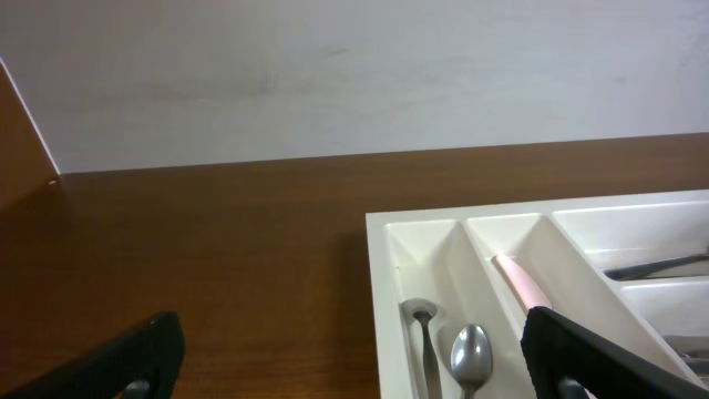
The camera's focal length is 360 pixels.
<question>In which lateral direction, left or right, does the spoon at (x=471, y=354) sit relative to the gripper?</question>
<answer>right</answer>
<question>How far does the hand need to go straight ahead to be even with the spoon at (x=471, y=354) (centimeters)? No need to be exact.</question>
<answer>11 centimeters</answer>
